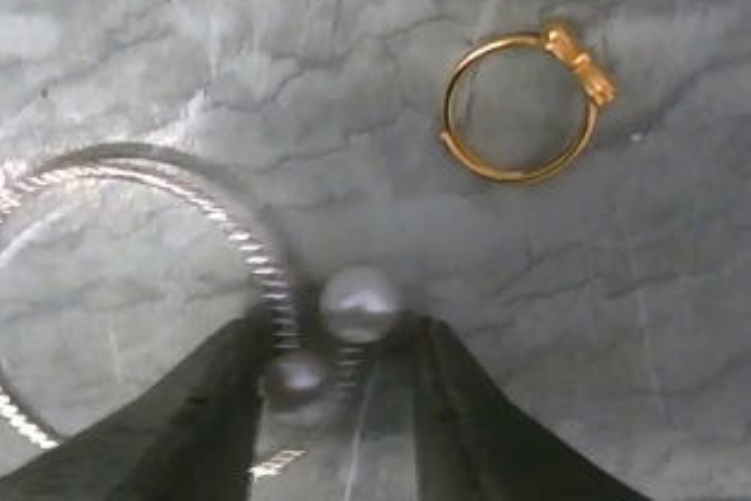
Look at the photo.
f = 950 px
the pearl at (361, 298)_width (centimeters) ... 1.3
the pearl at (361, 298) depth estimate (centimeters) ... 14.5
